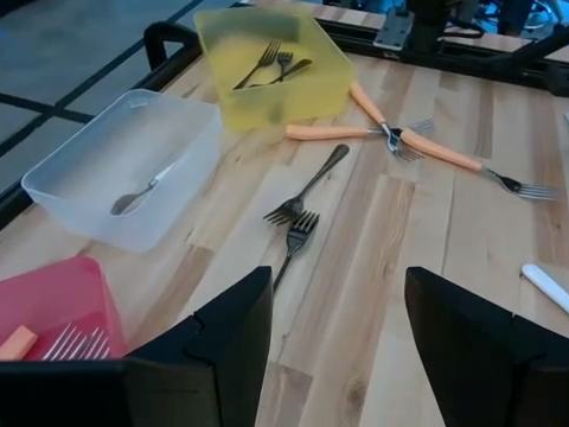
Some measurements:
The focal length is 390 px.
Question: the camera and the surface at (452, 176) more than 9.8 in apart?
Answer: Yes

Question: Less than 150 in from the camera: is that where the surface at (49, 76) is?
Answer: Yes

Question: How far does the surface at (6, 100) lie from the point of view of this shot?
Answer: 81.0 in

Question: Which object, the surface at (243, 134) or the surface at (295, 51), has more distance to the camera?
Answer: The surface at (295, 51)

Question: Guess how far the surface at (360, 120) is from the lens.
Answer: 21.4 in

